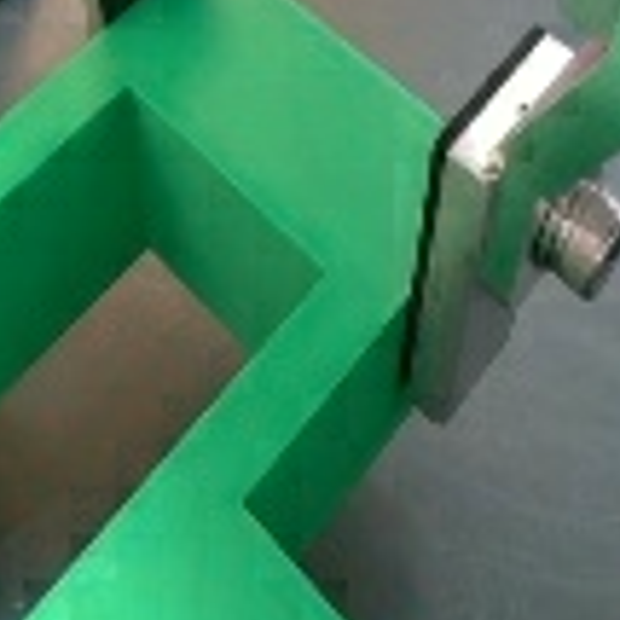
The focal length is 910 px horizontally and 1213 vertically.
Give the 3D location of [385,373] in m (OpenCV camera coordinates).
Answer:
(0.011, 0.007, 0.139)

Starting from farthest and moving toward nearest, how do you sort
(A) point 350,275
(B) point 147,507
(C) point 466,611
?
(C) point 466,611 → (A) point 350,275 → (B) point 147,507

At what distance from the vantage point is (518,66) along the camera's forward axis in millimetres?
123

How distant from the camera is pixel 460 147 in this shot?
11.7 cm

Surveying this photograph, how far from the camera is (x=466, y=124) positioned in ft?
0.39

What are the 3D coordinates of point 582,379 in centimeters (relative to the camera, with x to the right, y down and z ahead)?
(5.6, 1.1, 19.2)

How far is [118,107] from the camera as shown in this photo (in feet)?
0.51

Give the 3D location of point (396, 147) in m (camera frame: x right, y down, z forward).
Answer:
(0.014, -0.019, 0.150)

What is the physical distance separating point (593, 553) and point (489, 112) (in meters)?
0.08

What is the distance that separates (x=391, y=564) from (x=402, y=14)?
118 millimetres

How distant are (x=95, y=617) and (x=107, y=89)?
7.2 centimetres

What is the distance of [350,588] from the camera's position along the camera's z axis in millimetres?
167

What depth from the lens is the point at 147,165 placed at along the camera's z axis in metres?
0.16

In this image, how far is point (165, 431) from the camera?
180 millimetres

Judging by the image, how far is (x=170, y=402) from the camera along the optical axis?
18.4 centimetres

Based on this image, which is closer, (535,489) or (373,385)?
(373,385)

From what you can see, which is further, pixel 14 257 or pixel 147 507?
pixel 14 257

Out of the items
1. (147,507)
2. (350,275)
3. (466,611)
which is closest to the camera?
(147,507)

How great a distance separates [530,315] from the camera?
199mm

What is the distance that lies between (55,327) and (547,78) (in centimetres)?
9.4

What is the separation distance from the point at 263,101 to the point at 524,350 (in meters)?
0.07

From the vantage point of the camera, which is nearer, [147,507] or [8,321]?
[147,507]

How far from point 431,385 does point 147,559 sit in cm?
5.0
